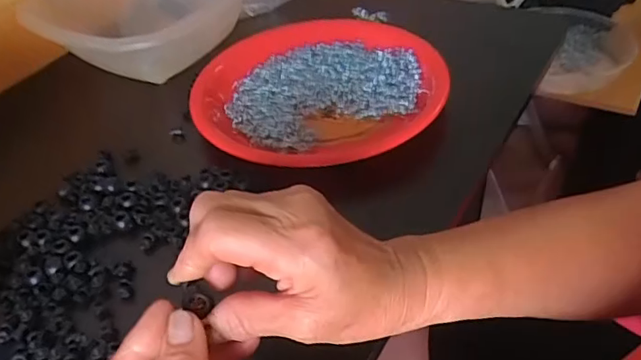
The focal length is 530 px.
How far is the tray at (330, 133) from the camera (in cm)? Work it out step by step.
Opposite edges: (189, 100), (450, 87)
True span ≈ 23.9 cm
Span in pixels = √((450 - 189)² + (100 - 87)²) = 261 px
Depth = focal length × true span / span in pixels = 530 × 23.9 / 261 = 48.5 cm
